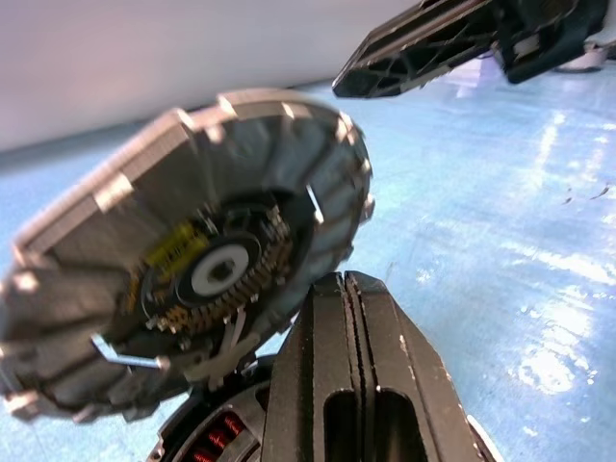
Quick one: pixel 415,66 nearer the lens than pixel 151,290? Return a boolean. False
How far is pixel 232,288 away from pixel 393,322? Going straight from pixel 232,288 to pixel 393,322 covers 4.4 centimeters.
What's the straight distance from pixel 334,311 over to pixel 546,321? The direct distance between pixel 334,311 and pixel 546,321 works out to 14.9 centimeters.
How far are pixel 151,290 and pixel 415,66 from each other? From pixel 151,290 to pixel 415,66 it is 13.4 centimeters.
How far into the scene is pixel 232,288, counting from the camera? Pixel 232,288 appears at a camera distance of 9.8 centimeters.
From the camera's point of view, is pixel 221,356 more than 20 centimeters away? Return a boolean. False
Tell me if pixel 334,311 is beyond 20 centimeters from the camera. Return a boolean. False
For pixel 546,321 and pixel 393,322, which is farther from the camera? Of pixel 546,321 and pixel 393,322, the one sitting further away is pixel 546,321.
